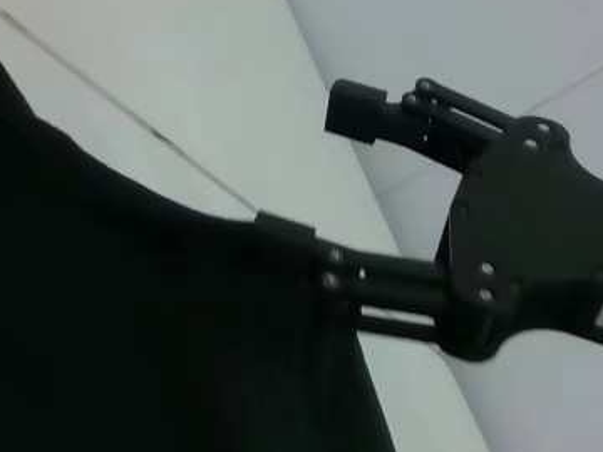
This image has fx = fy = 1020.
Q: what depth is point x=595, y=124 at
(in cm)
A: Around 93.3 cm.
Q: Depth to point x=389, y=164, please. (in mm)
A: About 1006 mm from the camera.
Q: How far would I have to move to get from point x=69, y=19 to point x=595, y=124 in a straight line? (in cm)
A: Roughly 59.8 cm in a straight line.
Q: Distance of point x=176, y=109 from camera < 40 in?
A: Yes.
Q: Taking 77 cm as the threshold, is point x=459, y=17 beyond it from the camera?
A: Yes.
